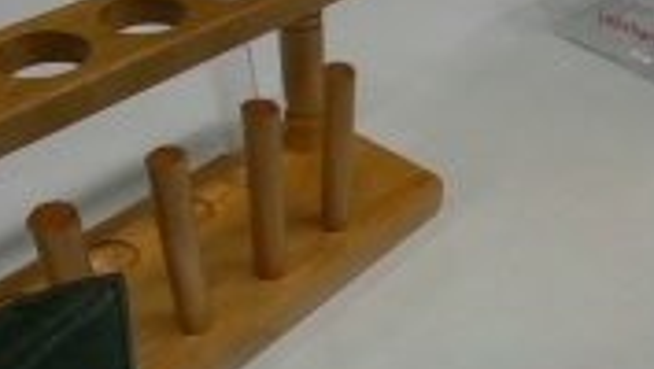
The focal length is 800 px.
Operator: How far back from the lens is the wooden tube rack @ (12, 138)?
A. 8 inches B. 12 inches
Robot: A. 8 inches
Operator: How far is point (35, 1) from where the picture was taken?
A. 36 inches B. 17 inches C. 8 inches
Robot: B. 17 inches
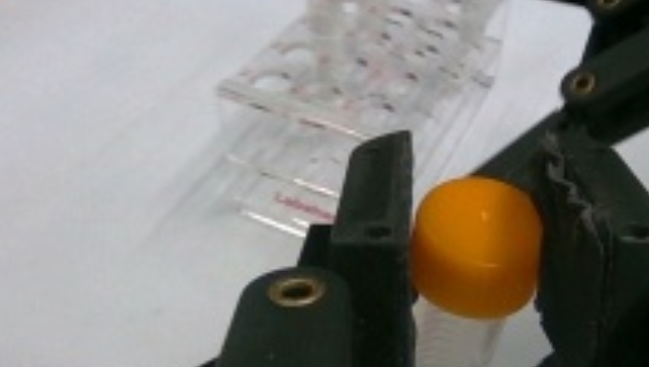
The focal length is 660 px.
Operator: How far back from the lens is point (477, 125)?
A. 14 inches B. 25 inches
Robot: A. 14 inches
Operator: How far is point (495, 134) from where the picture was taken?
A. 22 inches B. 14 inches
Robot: B. 14 inches
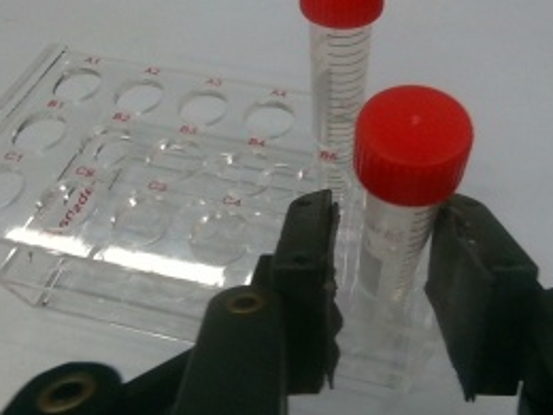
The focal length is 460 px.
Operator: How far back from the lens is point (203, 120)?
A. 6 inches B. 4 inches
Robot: A. 6 inches
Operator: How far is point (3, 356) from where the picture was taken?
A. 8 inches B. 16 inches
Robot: A. 8 inches
